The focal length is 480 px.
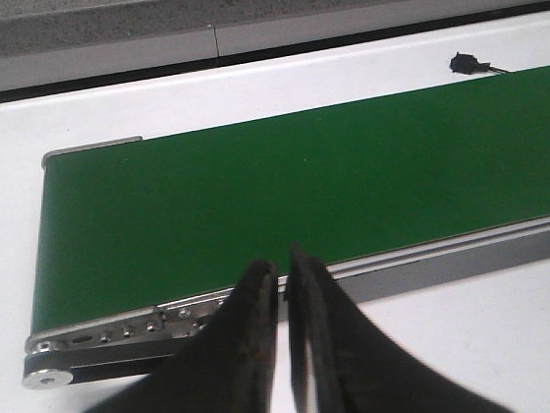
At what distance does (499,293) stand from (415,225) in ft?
0.33

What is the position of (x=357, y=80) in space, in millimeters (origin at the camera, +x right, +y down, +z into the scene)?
(94, -145, 544)

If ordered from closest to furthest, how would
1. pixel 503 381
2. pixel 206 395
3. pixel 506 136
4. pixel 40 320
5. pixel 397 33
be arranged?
1. pixel 206 395
2. pixel 40 320
3. pixel 503 381
4. pixel 506 136
5. pixel 397 33

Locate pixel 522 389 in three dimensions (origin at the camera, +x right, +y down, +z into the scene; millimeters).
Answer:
(171, 126, 340)

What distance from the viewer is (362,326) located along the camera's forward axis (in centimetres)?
8.2

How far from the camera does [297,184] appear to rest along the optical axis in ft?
1.21

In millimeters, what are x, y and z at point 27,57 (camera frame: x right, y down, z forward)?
(-257, -155, 502)

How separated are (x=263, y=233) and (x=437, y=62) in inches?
13.69

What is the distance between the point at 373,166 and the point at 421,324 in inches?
4.91

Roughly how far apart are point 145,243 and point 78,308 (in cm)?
5.9

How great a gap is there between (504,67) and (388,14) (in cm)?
14.9

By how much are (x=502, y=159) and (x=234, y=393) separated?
36.7 cm

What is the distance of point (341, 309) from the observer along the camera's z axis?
0.293 feet

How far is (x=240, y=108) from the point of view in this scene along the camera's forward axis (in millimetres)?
520

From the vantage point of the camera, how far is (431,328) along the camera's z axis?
0.37 m

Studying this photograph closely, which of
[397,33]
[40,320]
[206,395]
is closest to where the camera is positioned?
[206,395]

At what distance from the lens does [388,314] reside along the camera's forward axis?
37.6 centimetres

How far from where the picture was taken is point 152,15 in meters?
0.49

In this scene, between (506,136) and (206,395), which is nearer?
(206,395)

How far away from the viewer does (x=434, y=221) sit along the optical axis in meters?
0.34

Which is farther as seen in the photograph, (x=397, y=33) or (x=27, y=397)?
(x=397, y=33)

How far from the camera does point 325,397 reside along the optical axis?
71 millimetres
